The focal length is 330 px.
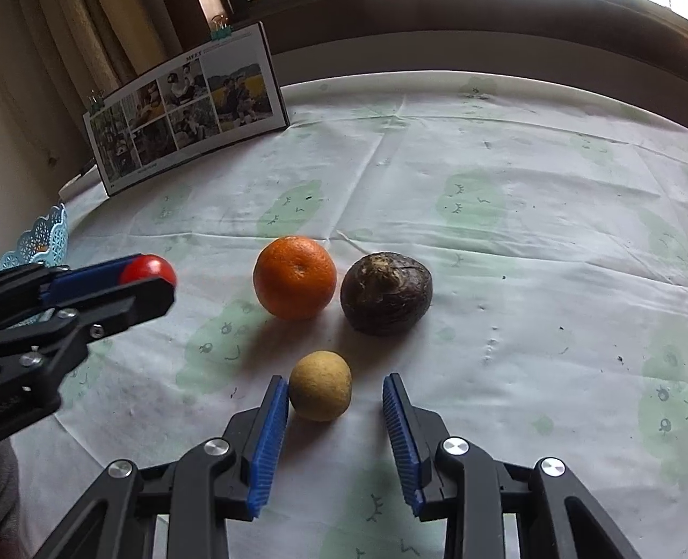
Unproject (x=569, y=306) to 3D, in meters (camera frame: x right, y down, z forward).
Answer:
(0.107, 0.011, 0.131)

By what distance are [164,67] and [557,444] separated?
499mm

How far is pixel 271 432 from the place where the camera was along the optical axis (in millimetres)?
86

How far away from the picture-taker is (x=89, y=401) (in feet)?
0.50

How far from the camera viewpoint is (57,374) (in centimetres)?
7.1

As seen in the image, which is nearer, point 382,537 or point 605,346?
point 382,537

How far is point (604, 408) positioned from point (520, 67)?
65.0 centimetres

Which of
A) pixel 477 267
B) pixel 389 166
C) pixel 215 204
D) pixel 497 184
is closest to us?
pixel 477 267

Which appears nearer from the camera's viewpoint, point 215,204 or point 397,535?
point 397,535

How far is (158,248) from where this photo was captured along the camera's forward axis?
0.797ft

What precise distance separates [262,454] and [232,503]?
18mm

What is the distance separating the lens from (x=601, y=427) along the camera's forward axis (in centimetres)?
9.1

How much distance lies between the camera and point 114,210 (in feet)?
1.14

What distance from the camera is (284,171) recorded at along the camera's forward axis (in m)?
0.28

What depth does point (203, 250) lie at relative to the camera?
0.22 m

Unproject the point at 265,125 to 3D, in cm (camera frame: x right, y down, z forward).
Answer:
(-9.2, -18.4, 35.4)

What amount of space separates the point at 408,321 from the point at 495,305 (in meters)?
0.04

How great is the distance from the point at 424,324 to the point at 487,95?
0.32 metres

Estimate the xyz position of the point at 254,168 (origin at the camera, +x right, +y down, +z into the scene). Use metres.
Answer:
(-0.085, -0.107, 0.296)

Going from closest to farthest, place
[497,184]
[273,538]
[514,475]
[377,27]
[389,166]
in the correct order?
[514,475] → [273,538] → [497,184] → [389,166] → [377,27]

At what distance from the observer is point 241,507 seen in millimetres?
58

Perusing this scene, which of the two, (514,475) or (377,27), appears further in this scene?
(377,27)

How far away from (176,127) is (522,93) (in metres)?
0.42
